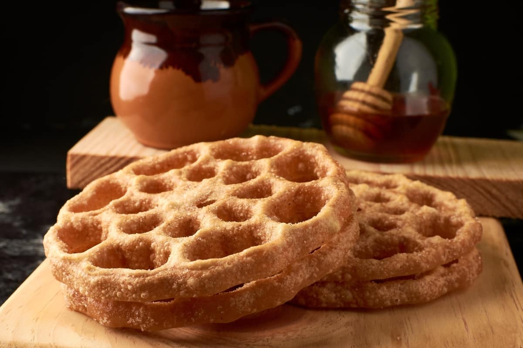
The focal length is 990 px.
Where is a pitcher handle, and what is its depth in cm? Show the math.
Location: (290, 60)
Opposite edges: (274, 92), (282, 23)
Span in the image = √((282 − 274)² + (92 − 23)²) = 69 px
Real span ≈ 3.7 cm
Depth = focal length × real span ÷ span in the image = 990 × 3.7 ÷ 69 = 53.1 cm
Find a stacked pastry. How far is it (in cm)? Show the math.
Location: (203, 232)
Opposite edges: (52, 269), (352, 198)
Span in the image = √((352 − 52)² + (269 − 198)²) = 308 px
Real span ≈ 11.4 cm
Depth = focal length × real span ÷ span in the image = 990 × 11.4 ÷ 308 = 36.6 cm
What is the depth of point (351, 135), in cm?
50.0
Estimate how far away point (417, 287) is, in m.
0.376
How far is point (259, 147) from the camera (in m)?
0.427
